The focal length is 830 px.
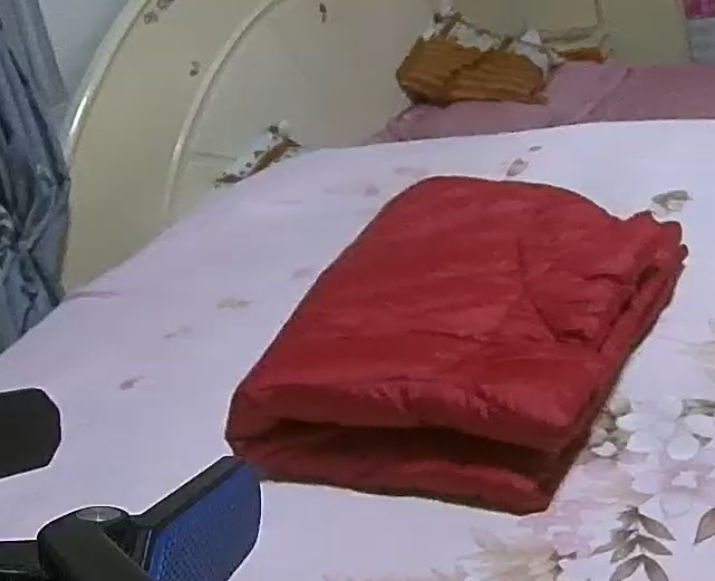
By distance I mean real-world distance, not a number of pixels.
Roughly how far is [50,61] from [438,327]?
0.971 meters

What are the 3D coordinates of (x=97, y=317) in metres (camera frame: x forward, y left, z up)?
(0.815, 0.264, -0.027)

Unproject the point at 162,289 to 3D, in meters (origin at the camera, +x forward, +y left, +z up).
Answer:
(0.834, 0.200, 0.001)

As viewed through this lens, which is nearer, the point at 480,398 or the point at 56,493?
the point at 480,398

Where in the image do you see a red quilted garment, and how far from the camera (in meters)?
(464, 336), 0.464 meters

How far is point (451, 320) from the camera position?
0.483 m

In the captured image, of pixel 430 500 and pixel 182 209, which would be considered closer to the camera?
pixel 430 500

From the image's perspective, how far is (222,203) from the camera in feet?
3.364

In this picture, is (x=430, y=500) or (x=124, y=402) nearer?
(x=430, y=500)

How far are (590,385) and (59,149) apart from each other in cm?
92.7

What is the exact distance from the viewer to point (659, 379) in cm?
49.0

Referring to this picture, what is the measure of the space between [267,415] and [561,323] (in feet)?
0.597

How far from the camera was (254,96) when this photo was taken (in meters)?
1.566

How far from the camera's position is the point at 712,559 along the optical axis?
13.92 inches

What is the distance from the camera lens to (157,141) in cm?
136.0

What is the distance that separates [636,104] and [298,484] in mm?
1651

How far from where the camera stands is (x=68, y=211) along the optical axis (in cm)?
117.5

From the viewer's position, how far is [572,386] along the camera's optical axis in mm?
419
